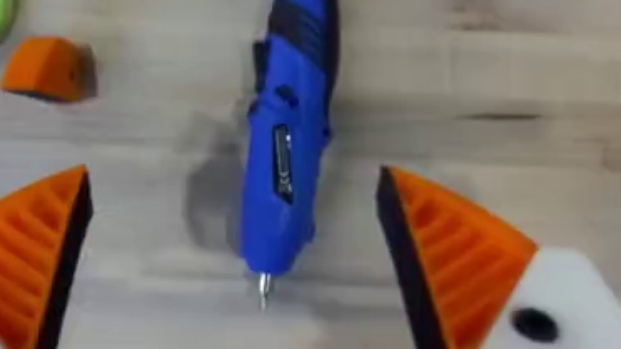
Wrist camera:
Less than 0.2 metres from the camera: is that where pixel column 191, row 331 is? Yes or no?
no
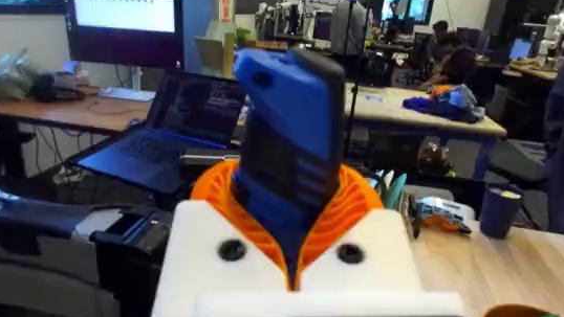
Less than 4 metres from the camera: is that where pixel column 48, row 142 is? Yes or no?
yes
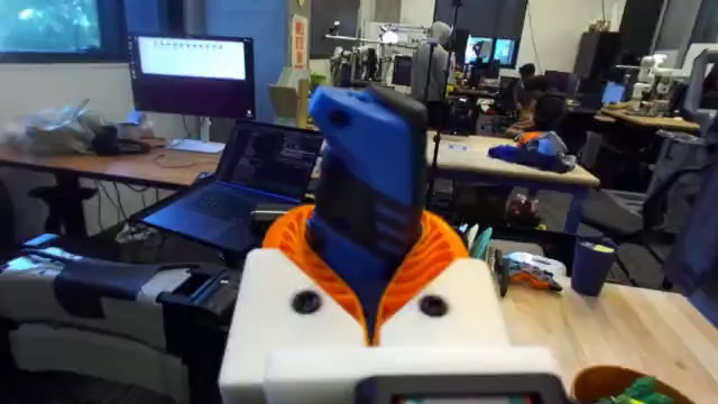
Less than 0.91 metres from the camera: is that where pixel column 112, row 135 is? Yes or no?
no
